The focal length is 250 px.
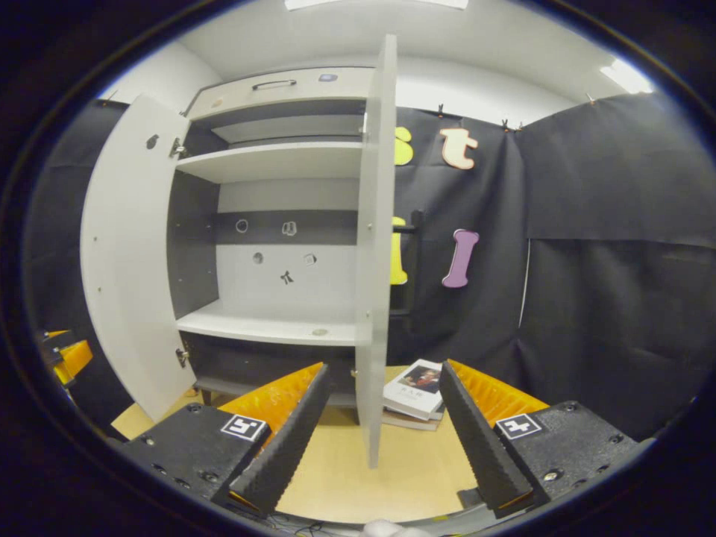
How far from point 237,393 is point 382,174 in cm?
68.7

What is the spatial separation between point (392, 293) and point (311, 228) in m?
0.463

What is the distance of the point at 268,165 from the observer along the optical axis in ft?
1.716

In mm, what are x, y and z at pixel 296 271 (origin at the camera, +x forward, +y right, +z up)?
(718, -190, -11)

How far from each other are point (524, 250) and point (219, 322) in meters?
1.210

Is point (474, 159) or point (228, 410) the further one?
point (474, 159)

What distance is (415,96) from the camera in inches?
34.68

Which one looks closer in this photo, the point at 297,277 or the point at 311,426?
the point at 311,426

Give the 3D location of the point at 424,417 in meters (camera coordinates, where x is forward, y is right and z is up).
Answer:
(0.516, 0.172, -0.465)

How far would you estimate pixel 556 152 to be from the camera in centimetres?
61.7

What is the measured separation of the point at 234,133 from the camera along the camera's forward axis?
0.562m

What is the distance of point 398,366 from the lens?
97.4cm

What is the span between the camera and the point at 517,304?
3.101 feet

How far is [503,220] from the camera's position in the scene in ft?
2.994

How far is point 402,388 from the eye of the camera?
0.609 metres

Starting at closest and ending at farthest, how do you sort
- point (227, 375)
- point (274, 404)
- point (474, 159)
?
point (274, 404) < point (227, 375) < point (474, 159)

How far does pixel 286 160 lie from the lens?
49.9 cm

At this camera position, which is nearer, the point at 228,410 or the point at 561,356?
the point at 228,410

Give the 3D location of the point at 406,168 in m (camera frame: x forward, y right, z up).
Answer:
(0.933, 0.202, 0.490)

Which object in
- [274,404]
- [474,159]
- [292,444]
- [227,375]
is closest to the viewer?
[292,444]

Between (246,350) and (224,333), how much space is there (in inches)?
12.51

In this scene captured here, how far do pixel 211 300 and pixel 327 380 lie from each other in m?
0.705

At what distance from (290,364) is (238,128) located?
859 millimetres
